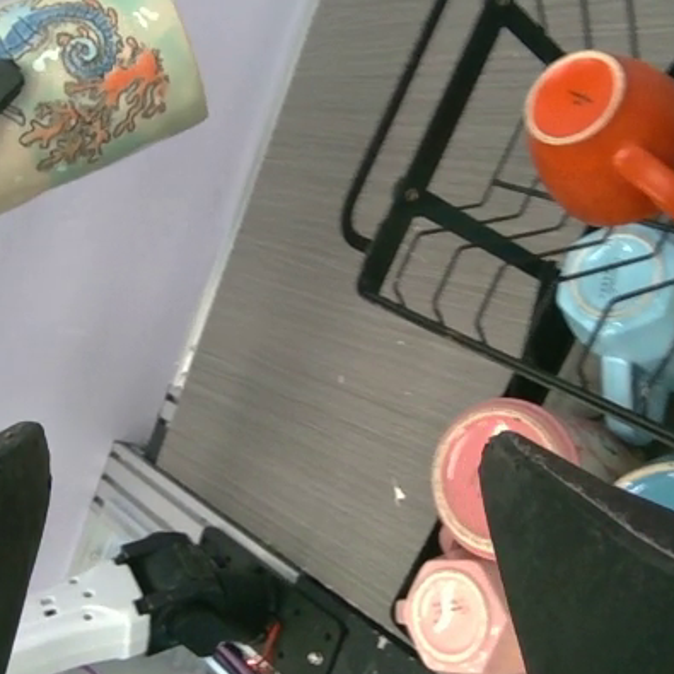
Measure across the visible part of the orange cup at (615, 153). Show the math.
Actual size: about 6.7 cm
Edges: (601, 52), (626, 222)
Size in pixels = sqrt((626 - 601)^2 + (222 - 52)^2) = 172 px
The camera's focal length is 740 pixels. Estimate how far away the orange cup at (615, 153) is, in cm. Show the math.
Distance from the camera = focal length * actual size / size in pixels = 740 * 6.7 / 172 = 28.8 cm
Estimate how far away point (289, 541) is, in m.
0.67
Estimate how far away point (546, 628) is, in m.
0.12
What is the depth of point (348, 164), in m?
0.72
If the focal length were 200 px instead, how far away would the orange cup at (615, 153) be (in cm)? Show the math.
Distance from the camera = focal length * actual size / size in pixels = 200 * 6.7 / 172 = 7.8 cm
